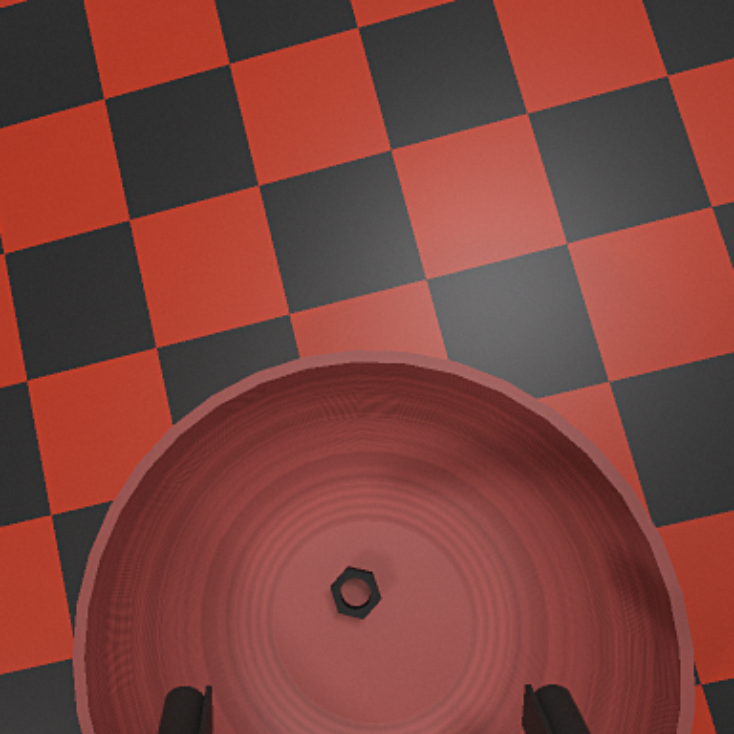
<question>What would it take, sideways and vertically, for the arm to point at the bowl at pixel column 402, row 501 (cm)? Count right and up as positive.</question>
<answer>[1.7, 1.3]</answer>
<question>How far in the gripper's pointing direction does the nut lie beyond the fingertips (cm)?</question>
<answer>5.7</answer>
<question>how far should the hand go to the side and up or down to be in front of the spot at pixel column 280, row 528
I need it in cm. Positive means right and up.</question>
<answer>[-1.9, 0.4]</answer>
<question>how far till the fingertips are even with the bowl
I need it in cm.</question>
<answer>7.3</answer>
